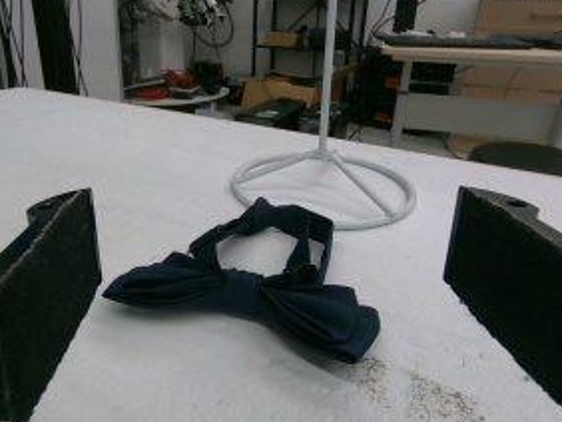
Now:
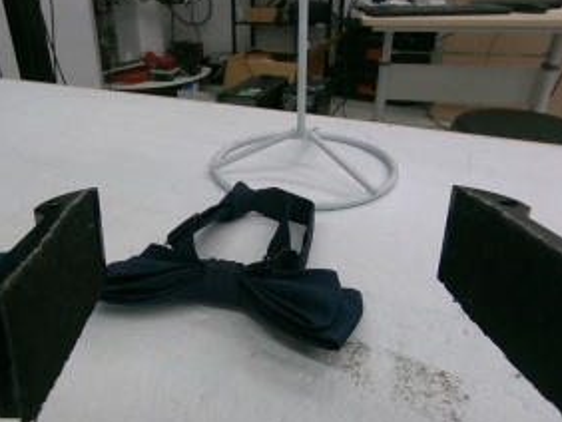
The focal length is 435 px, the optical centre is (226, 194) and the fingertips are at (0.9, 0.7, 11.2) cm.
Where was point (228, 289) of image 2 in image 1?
[247, 299]
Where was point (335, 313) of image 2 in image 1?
[353, 328]
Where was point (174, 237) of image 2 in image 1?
[195, 247]
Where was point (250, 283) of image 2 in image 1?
[269, 294]
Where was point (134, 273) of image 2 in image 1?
[156, 278]
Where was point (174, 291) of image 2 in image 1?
[195, 298]
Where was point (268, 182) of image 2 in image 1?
[287, 199]
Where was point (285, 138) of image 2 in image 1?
[306, 158]
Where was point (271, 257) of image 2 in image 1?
[290, 271]
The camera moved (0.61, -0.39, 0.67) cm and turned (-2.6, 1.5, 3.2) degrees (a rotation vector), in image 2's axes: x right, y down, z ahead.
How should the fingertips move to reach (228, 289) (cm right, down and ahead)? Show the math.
Same point in image 1: (247, 299)
Lens distortion: small
With the camera's turn undone = (247, 299) rotated by (2.6, -1.5, -3.2) degrees = (241, 277)
Parallax in x = 241 - 228 = 13 px
Pixels from centre = 241 - 226 = 15 px
Depth = (focal length · move right - pixels from centre · move ahead) / parallax = (435 · 0.61 - 15 · 0.67) / 13 = (265.35 - 10.05) / 13 = 255.3 / 13 = 19.6 cm
Right of the camera = (x - centre x) · depth / focal length = (228 - 226) · 19.6 / 435 = 0.1 cm
Down from the camera = (y - centre y) · depth / focal length = (289 - 194) · 19.6 / 435 = 4.3 cm
Offset = (right, down, depth) - fingertips = (0.1, 4.3, 19.6) - (0.9, 0.7, 11.2) = (-0.8, 3.6, 8.4) cm
Between the fingers? no
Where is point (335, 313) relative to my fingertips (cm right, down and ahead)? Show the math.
Same point in image 1: (353, 328)
Lens distortion: small
With the camera's turn undone = (353, 328) rotated by (2.6, -1.5, -3.2) degrees = (346, 299)
Parallax in y = 299 - 313 = -14 px
Pixels from centre = 299 - 194 = 105 px
Depth = (focal length · move down - pixels from centre · move ahead) / parallax = (435 · (-0.39) - 105 · 0.67) / (-14) = (-169.65 - 70.35) / (-14) = -240 / (-14) = 17.1 cm
Right of the camera = (x - centre x) · depth / focal length = (335 - 226) · 17.1 / 435 = 4.3 cm
Down from the camera = (y - centre y) · depth / focal length = (313 - 194) · 17.1 / 435 = 4.7 cm
Offset = (right, down, depth) - fingertips = (4.3, 4.7, 17.1) - (0.9, 0.7, 11.2) = (3.4, 4.0, 5.9) cm
Between the fingers? no
